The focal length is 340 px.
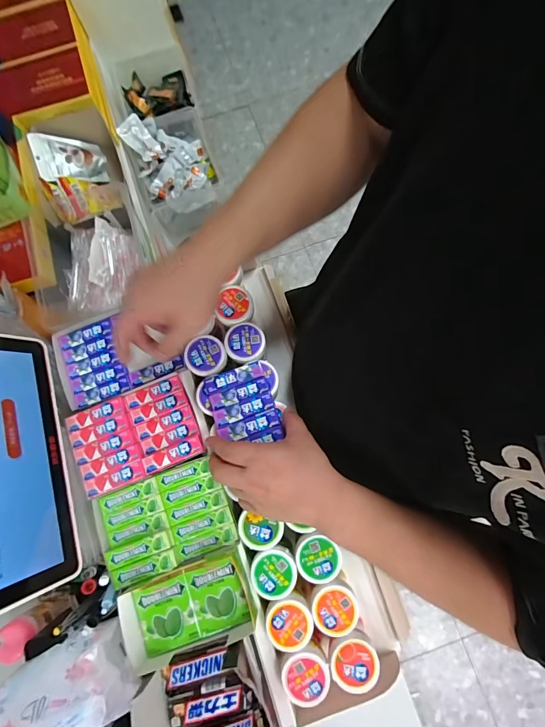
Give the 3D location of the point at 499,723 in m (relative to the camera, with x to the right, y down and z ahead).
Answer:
(0.761, 1.212, 1.086)

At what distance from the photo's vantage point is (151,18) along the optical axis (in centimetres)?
69.6

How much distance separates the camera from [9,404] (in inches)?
13.33

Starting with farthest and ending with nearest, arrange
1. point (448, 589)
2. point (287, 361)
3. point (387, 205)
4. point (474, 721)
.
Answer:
point (474, 721)
point (287, 361)
point (387, 205)
point (448, 589)

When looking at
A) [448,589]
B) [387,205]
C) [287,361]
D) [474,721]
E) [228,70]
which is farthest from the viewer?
[228,70]

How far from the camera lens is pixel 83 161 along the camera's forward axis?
596 millimetres

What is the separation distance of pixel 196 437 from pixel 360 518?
0.219 meters

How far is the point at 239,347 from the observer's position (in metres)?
0.457

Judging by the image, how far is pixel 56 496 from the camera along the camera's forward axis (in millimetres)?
346

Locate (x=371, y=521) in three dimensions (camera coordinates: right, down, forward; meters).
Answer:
(0.092, 0.148, 0.310)

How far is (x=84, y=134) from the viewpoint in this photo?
59.7cm

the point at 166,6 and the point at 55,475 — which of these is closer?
the point at 55,475

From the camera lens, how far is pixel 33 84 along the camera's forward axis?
1.842ft

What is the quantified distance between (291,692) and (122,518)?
0.896ft

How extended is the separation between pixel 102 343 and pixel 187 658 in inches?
15.37

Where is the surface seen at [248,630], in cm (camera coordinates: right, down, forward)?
(-2.6, 28.9, 35.9)

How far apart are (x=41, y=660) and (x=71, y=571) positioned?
0.134m

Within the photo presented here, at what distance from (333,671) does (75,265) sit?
63.6 cm

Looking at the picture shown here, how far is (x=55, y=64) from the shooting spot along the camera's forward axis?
56.4 centimetres

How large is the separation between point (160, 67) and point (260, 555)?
97.2cm

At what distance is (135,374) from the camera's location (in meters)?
0.455

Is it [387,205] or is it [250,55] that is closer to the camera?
[387,205]
